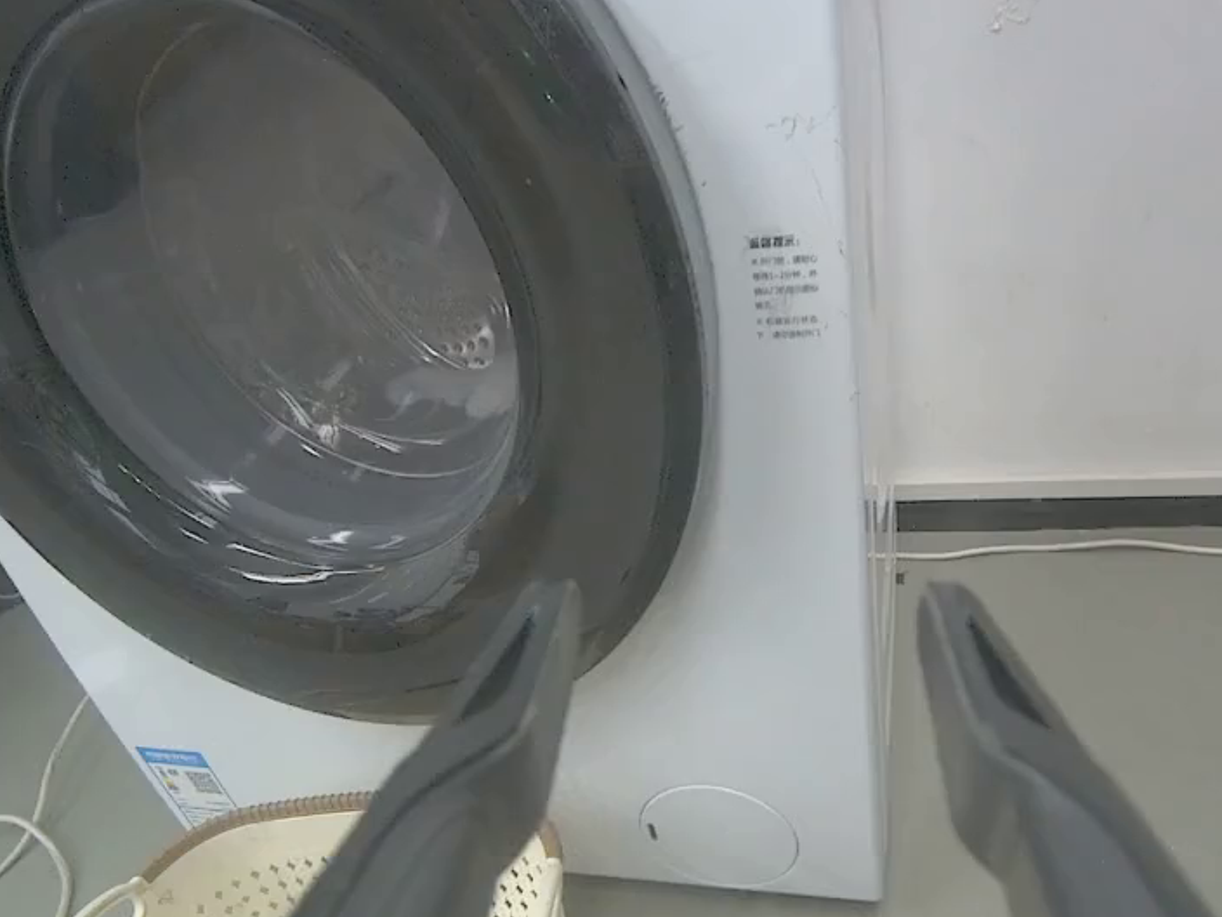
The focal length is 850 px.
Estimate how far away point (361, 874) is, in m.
0.068
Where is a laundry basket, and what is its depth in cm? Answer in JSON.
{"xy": [216, 891], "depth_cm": 60.1}
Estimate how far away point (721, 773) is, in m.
0.567
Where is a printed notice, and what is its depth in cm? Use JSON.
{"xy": [778, 257], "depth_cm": 37.1}
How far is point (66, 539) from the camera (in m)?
0.519
